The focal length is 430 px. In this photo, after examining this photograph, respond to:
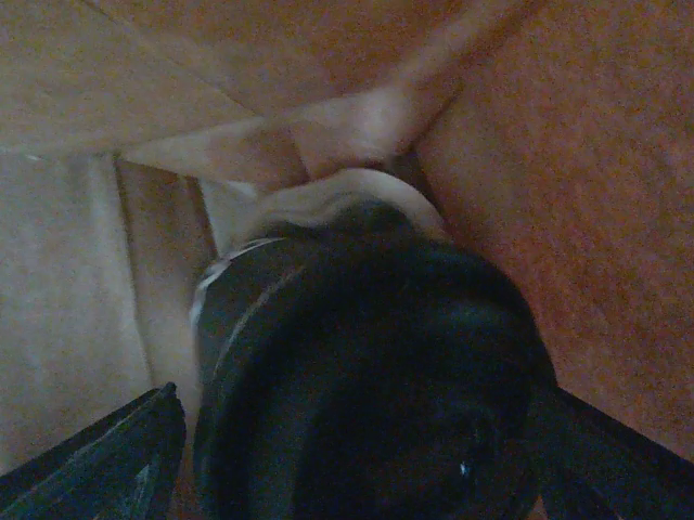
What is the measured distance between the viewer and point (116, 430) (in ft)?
0.247

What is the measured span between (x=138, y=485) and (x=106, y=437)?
18 millimetres

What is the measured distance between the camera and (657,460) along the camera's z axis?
62 millimetres

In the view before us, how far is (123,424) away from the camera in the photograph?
0.078m

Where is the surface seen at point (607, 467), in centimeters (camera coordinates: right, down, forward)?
(4.5, 3.5, 7.1)

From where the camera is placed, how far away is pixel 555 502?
0.287 ft

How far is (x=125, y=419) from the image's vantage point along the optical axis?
7.9 cm

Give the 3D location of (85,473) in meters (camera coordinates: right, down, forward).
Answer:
(-0.041, 0.034, 0.067)

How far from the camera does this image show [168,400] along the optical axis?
3.77 inches

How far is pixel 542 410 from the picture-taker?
0.309ft

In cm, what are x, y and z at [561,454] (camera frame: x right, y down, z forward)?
(4.4, 3.9, 8.5)

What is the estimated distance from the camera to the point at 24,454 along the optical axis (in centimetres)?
15.6

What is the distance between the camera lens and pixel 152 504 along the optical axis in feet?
0.287
